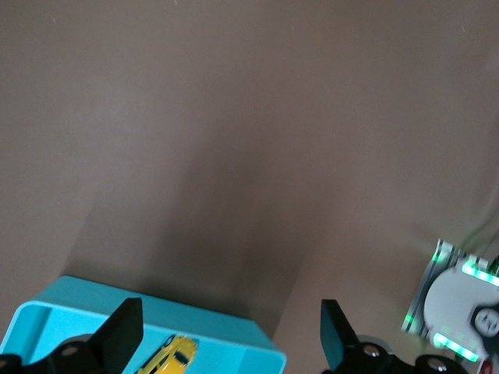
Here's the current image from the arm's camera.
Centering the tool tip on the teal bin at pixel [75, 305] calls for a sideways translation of 0.17 meters left.
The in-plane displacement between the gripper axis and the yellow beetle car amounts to 0.10 meters left and 0.19 meters down.
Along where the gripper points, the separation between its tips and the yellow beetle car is 0.24 meters.
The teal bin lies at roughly 0.30 meters from the camera.
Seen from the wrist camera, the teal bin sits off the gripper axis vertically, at 0.06 meters down.
